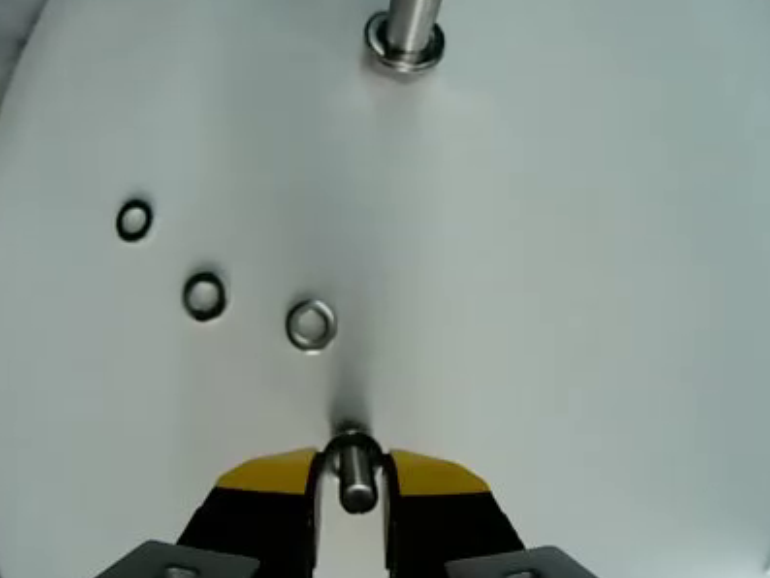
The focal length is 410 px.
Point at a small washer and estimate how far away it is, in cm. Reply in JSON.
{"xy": [309, 322], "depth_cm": 15.0}
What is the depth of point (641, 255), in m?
0.16
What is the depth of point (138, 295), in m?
0.15
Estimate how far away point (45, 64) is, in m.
0.17
